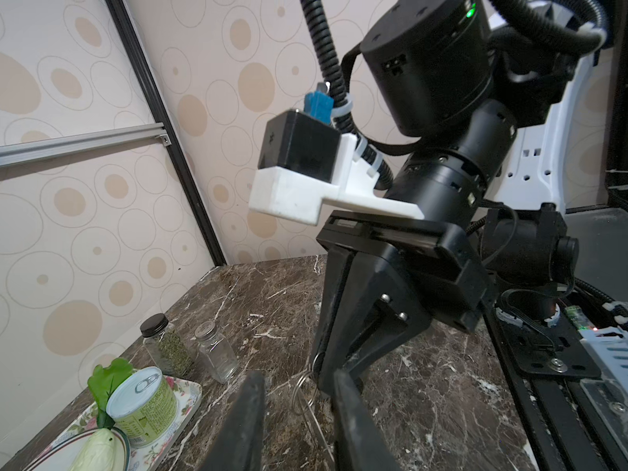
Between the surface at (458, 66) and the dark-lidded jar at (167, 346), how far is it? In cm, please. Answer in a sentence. The 3D distance between the dark-lidded jar at (167, 346) and the surface at (458, 66) comes to 50.6 cm.
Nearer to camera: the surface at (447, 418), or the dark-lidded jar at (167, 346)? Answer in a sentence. Between the surface at (447, 418) and the dark-lidded jar at (167, 346), the lens is nearest to the surface at (447, 418).
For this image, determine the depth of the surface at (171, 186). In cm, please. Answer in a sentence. In camera coordinates, the surface at (171, 186) has a depth of 78.5 cm.
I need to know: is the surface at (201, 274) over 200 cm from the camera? no
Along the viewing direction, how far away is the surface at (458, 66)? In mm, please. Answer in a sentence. The z-distance from the camera to the surface at (458, 66) is 145 mm.
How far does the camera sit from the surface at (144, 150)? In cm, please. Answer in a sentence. The camera is separated from the surface at (144, 150) by 71.5 cm.
